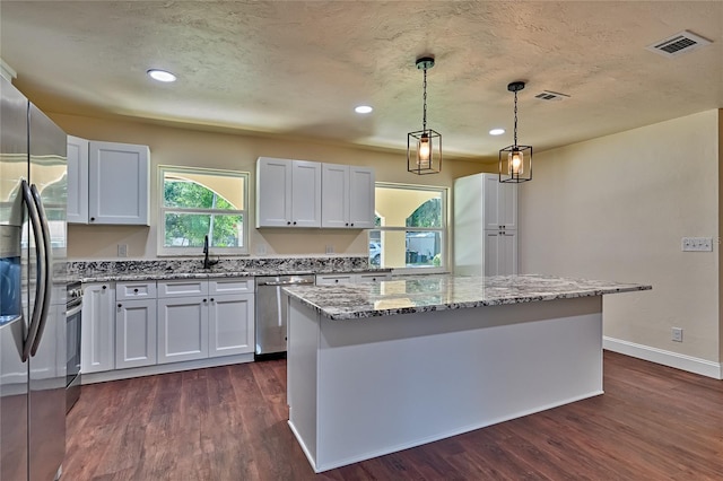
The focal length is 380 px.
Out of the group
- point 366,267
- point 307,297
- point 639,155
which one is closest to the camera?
point 307,297

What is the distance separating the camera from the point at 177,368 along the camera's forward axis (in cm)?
351

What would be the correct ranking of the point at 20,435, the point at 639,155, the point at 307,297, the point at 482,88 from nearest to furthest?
the point at 20,435 < the point at 307,297 < the point at 482,88 < the point at 639,155

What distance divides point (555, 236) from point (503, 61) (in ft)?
9.96

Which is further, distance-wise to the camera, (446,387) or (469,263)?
(469,263)

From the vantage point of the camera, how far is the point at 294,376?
2.41 metres

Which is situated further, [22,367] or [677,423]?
[677,423]

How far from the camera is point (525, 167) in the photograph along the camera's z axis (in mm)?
5016

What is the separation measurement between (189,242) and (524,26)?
3.63m

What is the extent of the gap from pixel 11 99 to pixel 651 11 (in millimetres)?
2844

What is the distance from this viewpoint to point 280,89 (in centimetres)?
302

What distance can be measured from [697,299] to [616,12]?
292cm

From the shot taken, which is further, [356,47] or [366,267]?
[366,267]

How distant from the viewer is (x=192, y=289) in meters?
3.55

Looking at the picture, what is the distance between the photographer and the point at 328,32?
2.17 meters

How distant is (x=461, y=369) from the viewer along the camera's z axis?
94.0 inches

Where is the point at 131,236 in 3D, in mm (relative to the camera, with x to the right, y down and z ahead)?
(-2312, -40, 3863)

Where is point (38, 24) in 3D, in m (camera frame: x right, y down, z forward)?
(-1.75, -1.18, 2.09)

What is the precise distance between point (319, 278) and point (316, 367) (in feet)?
6.84

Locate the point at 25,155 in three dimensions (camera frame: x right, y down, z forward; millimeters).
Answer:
(-1286, -326, 1470)

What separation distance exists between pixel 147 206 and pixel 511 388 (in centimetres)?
352

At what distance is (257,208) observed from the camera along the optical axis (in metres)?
4.23

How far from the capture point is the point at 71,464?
6.75ft
